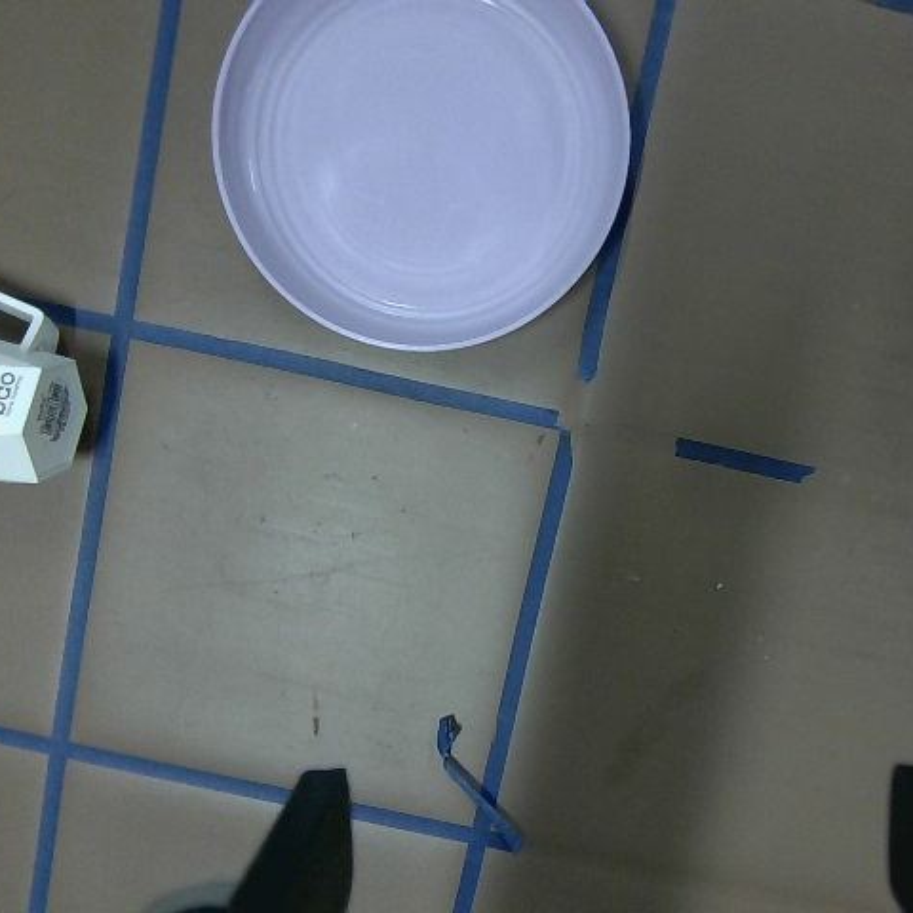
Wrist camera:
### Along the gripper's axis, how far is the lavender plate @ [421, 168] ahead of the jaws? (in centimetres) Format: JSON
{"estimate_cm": 30.0}

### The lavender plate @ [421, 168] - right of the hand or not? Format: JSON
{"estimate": false}

